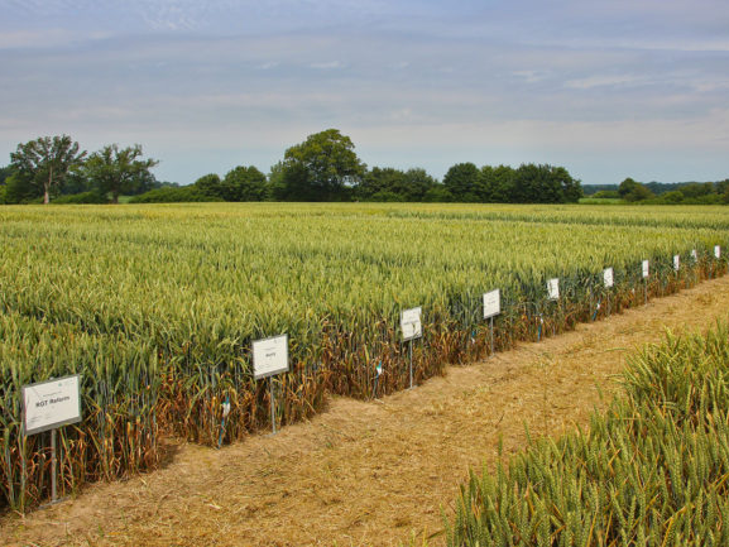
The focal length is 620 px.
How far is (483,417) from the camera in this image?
5672 mm

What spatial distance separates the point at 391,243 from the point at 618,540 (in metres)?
10.7

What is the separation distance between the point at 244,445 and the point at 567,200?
71322 mm

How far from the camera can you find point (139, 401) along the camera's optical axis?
4.66 metres

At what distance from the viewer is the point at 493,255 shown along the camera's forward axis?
34.5 ft

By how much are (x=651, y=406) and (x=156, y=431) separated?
11.4 ft

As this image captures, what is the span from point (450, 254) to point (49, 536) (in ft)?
27.0

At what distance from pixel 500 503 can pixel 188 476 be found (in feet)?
9.52

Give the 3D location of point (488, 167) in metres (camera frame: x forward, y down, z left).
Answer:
(76.76, -13.28, -15.51)

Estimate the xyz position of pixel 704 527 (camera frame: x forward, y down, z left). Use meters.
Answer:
(2.15, 0.90, -1.21)

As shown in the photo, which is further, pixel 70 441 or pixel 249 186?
pixel 249 186

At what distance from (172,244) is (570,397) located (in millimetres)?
10726

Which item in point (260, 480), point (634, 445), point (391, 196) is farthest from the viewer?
point (391, 196)

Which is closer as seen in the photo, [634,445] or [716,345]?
[634,445]

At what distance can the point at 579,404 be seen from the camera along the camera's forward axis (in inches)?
233

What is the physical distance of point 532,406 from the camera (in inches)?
234

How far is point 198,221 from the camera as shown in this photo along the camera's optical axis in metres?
23.6

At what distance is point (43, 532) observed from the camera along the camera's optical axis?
382cm

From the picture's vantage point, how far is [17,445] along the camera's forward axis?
4.06 meters

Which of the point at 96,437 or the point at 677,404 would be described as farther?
the point at 96,437

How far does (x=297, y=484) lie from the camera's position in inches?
174

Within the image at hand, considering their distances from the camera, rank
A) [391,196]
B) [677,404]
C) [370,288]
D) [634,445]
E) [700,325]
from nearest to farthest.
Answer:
[634,445] < [677,404] < [370,288] < [700,325] < [391,196]

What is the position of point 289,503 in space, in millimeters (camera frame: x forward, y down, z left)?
(4147, 1532, 494)
